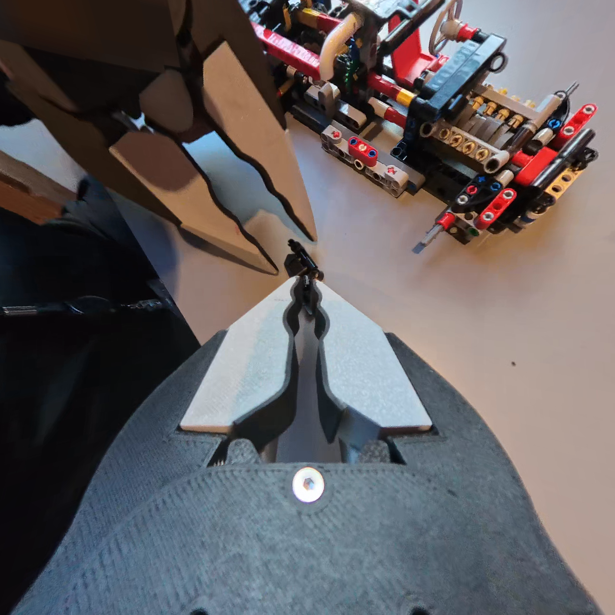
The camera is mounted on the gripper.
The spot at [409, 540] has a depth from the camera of 1.7 inches.
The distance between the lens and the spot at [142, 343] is 9.8 inches.
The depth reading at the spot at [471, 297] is 6.2 inches.
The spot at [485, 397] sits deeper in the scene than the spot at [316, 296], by 0.9 inches.
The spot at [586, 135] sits 5.1 inches from the camera.
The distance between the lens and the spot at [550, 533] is 5.0 inches.
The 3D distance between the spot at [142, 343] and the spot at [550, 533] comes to 12.3 inches.
